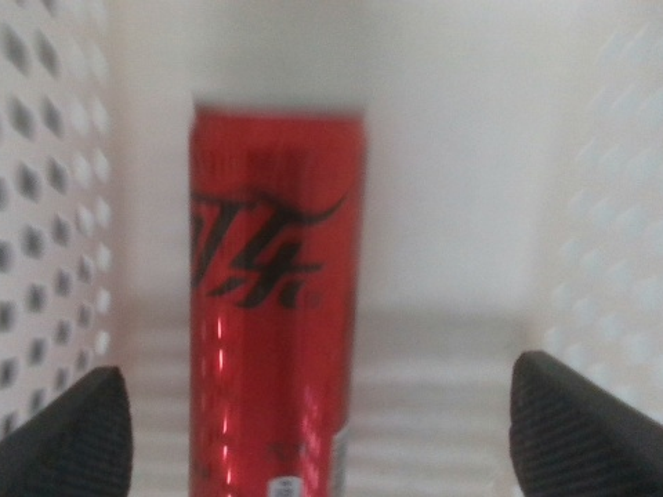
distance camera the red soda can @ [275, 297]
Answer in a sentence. I'd say 16.5 cm.
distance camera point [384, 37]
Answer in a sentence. I'd say 20.7 cm.
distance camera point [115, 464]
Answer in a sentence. I'd say 10.5 cm.
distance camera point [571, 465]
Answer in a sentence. I'd say 9.8 cm.
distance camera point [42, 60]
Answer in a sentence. I'd say 16.7 cm.
